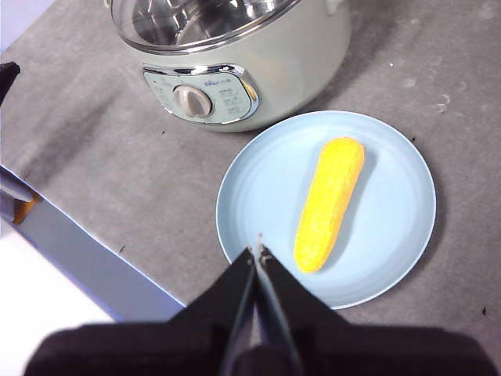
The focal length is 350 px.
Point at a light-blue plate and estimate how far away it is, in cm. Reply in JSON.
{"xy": [399, 197], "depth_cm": 32.6}
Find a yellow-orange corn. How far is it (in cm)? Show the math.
Pixel: (329, 200)
Endpoints: (306, 273), (348, 137)
Apparent span = √((348 − 306)² + (273 − 137)²) = 142 px
True span ≈ 13.0 cm
Distance from the camera = focal length × true span / apparent span = 350 × 13.0 / 142 = 32.0 cm
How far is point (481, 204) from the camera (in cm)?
30.7
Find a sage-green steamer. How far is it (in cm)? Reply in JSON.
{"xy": [236, 55], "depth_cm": 31.0}
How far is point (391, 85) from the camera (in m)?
0.392
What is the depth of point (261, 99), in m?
0.351
